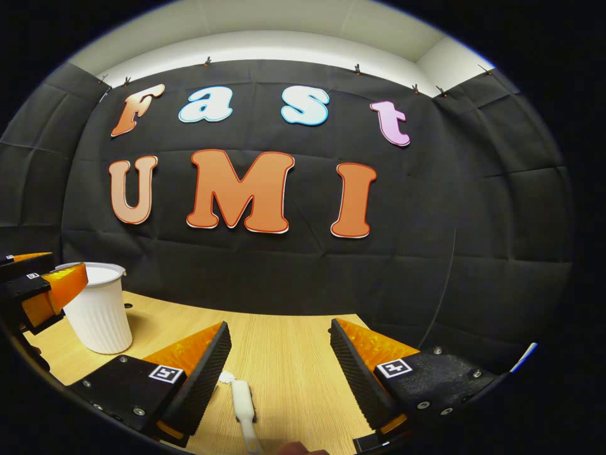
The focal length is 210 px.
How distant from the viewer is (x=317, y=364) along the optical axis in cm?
41.8

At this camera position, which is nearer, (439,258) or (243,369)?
(243,369)

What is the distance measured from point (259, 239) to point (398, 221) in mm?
530

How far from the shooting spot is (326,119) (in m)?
0.69

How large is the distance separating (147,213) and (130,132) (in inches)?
18.44

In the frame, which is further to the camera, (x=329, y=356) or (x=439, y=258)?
(x=439, y=258)

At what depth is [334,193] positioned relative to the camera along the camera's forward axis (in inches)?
27.18

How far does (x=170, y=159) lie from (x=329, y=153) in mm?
590

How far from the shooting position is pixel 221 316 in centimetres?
63.3

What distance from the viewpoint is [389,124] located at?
0.73m

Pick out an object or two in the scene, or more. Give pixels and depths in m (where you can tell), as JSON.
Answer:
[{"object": "wooden desk", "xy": [284, 354], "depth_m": 0.460}, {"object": "bin", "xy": [96, 308]}, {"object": "small white broom", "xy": [242, 403]}]

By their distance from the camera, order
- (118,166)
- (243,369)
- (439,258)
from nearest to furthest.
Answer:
1. (243,369)
2. (118,166)
3. (439,258)

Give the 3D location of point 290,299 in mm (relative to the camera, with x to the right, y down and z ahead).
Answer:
(-39, 302, 702)

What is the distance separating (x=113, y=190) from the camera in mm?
544

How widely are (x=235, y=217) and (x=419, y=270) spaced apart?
0.78m

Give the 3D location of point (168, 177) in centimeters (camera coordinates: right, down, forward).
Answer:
(-48.1, -21.5, 59.6)

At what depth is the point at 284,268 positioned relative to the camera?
684mm

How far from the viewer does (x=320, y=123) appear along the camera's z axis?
2.258 feet
